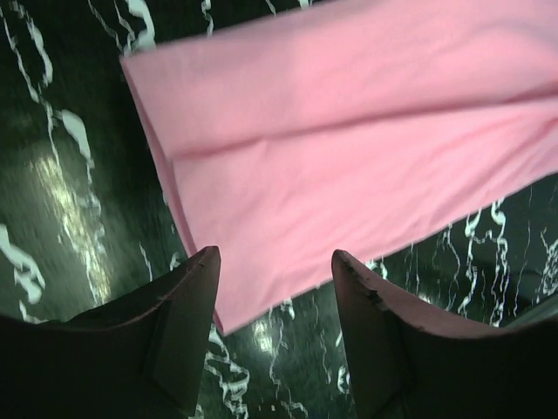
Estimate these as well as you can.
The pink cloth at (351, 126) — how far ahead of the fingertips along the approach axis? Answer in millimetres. Approx. 132 millimetres.
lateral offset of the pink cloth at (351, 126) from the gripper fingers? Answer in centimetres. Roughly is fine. Right by 5 centimetres.
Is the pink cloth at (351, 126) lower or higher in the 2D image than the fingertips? Higher.
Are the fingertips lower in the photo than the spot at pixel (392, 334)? No.
